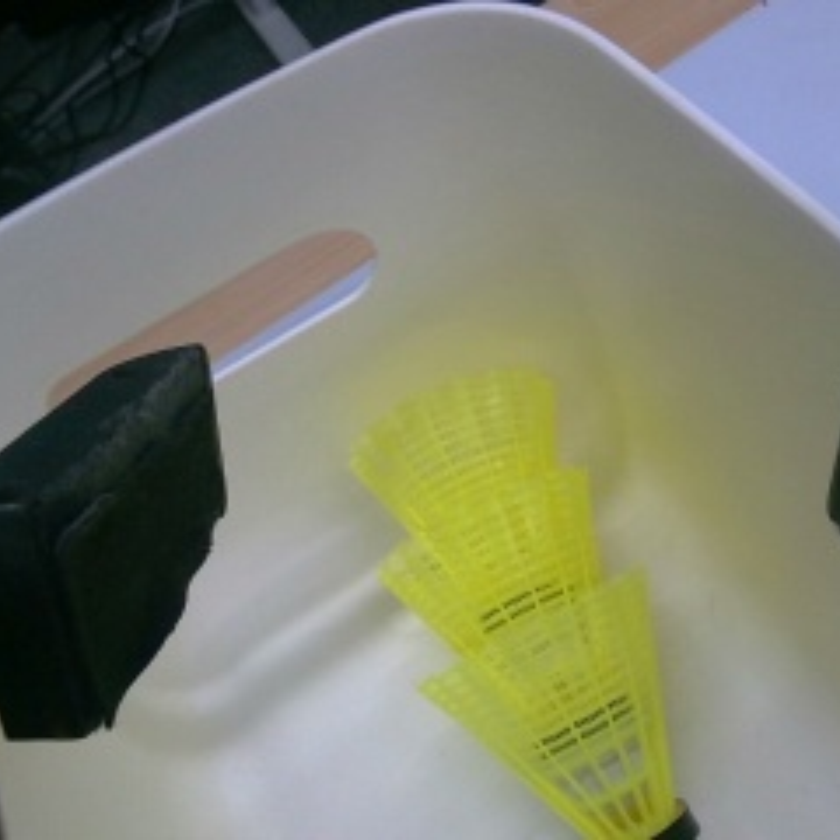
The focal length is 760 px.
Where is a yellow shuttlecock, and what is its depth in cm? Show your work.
Location: (498, 561)
Edge pixels: (468, 500), (530, 614)
Span in pixels = √((530 − 468)² + (614 − 500)²) = 130 px
Actual span ≈ 3.5 cm
Depth = focal length × actual span / span in pixels = 760 × 3.5 / 130 = 20.5 cm
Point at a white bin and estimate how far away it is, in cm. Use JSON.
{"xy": [607, 253], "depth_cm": 17.2}
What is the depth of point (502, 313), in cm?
20.4
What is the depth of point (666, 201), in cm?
14.0
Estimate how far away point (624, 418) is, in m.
0.226
